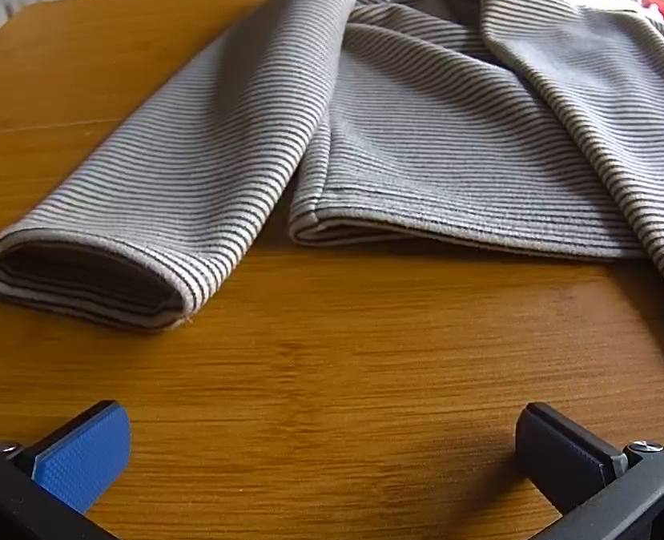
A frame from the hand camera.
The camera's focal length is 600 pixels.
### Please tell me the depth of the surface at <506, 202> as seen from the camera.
8.7in

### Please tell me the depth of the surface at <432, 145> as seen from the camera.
10.1in

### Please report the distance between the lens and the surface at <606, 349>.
7.0in

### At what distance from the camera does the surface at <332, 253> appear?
8.3in

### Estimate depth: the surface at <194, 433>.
6.1in

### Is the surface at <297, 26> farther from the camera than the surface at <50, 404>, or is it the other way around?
the surface at <297, 26>

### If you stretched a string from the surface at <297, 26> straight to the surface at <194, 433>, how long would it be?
8.1in

